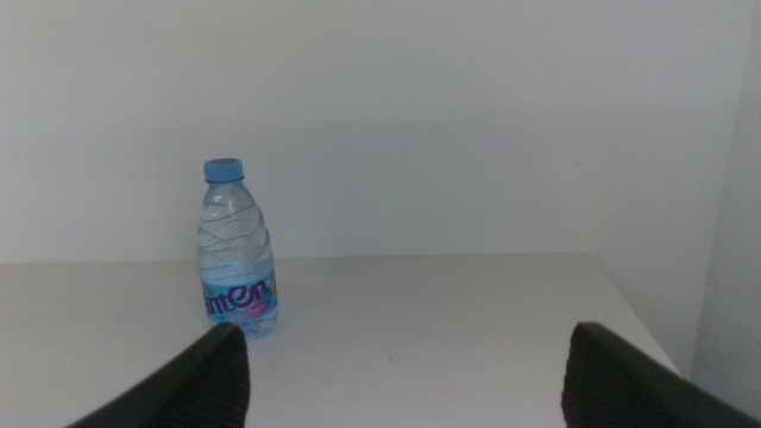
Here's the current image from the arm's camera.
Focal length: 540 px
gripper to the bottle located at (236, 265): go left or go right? left
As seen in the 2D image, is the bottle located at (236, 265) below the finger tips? no
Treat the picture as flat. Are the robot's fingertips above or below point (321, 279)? below
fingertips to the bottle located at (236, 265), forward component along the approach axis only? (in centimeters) 32.2 cm
